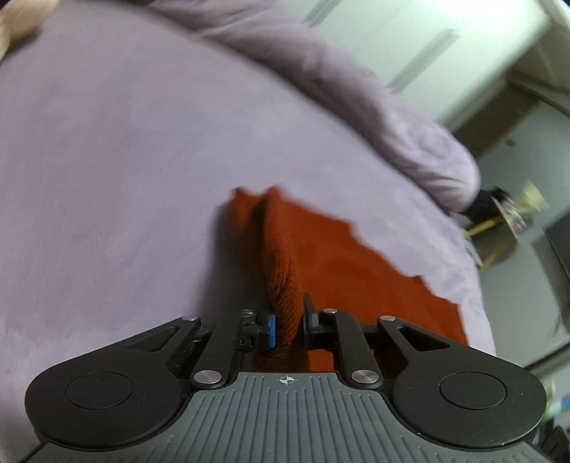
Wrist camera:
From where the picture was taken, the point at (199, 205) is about 10in away.
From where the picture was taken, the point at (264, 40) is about 22in away.
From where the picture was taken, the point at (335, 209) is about 15in away.
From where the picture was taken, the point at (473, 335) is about 18in away.
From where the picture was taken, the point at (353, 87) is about 24in away.
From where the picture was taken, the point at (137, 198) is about 8in away.
